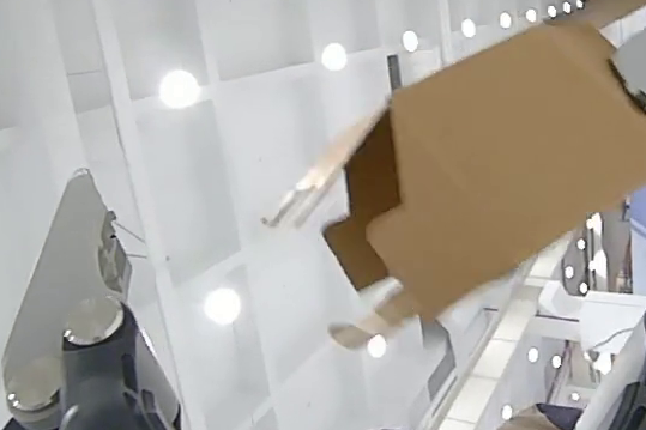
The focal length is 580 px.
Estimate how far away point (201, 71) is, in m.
3.79
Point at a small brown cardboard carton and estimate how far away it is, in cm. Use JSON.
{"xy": [488, 156], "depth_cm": 20.0}
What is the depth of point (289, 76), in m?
4.33
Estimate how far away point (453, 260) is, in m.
0.20
